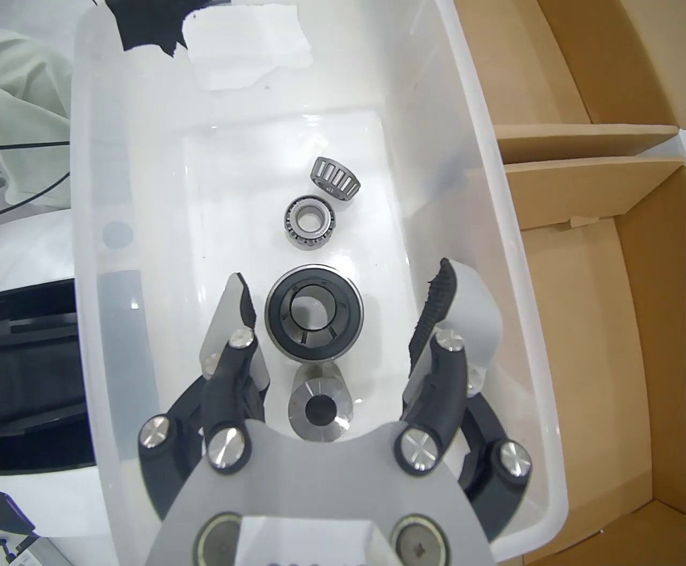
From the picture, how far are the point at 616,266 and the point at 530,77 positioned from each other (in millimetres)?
198

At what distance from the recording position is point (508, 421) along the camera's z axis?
4.95 inches

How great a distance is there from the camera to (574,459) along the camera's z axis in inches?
7.81

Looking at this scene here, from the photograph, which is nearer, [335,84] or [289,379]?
[289,379]

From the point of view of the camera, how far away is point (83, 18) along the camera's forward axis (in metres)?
0.11

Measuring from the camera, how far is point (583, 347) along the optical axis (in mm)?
210

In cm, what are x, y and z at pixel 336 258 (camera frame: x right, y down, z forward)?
(-0.1, -0.9, 20.0)

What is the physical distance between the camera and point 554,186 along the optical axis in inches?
6.53

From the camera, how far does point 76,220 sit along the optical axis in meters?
0.10

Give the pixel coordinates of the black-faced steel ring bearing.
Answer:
(282, 315)

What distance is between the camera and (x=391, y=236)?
0.673 feet

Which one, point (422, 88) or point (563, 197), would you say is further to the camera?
point (563, 197)

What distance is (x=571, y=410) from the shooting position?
20.3cm

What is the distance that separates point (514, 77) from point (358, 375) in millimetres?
310

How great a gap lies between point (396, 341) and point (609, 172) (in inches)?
7.56

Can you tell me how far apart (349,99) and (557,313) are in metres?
0.26

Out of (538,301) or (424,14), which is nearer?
(424,14)

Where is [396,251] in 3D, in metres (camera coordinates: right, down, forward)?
(0.046, -0.015, 0.204)
